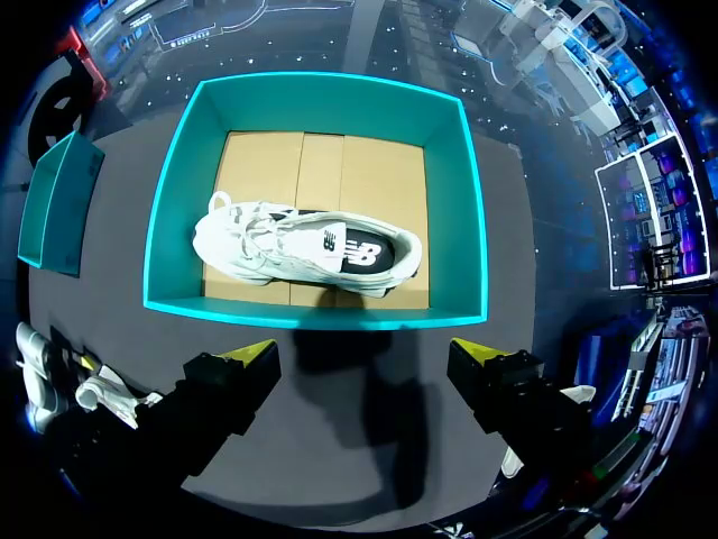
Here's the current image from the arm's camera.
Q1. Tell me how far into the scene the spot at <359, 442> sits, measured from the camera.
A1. About 12.4 in.

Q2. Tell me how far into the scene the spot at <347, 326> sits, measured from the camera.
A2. About 8.0 in.

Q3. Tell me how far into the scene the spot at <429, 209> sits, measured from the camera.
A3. About 14.6 in.

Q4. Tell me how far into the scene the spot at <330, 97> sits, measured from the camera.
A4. About 10.7 in.

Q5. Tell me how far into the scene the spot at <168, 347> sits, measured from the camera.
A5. About 10.9 in.

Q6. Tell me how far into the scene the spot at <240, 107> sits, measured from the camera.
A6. About 10.6 in.

